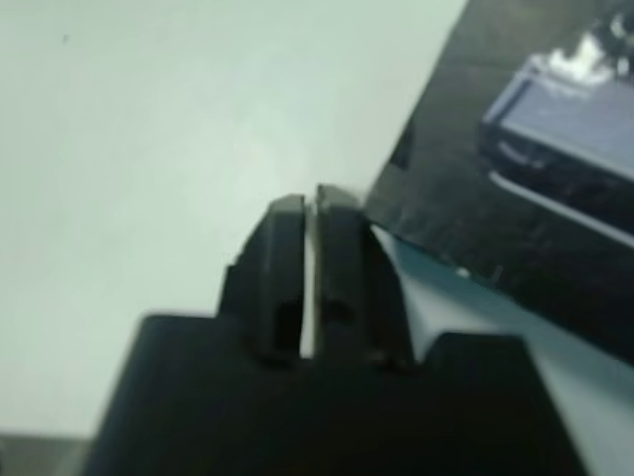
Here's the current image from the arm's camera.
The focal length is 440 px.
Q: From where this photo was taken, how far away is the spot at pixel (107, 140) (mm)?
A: Around 157mm.
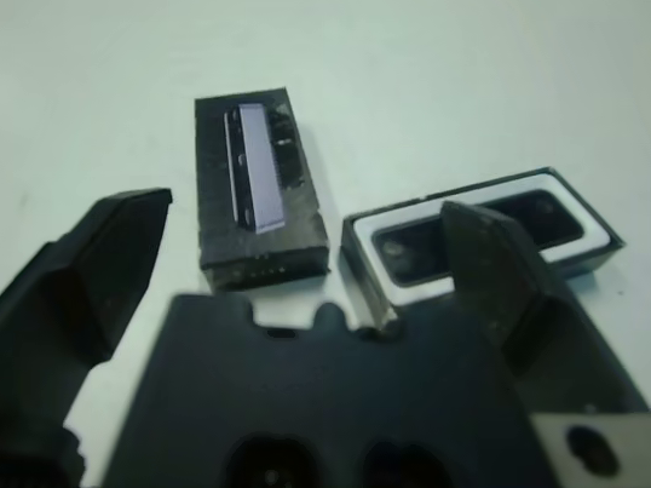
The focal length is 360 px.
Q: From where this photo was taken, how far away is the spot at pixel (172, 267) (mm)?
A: Around 183mm.
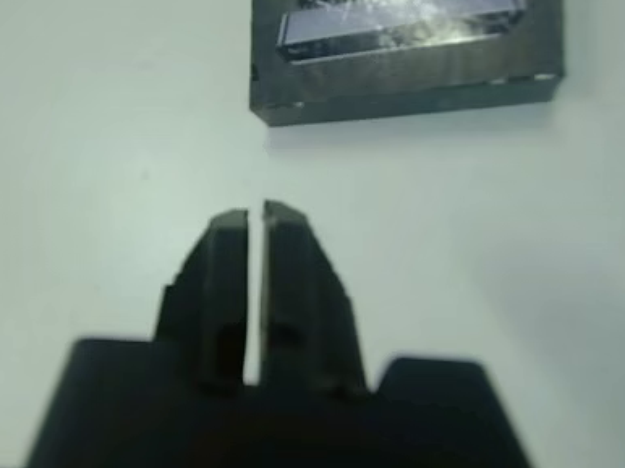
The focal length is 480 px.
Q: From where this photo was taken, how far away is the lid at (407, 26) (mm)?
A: Around 197mm.
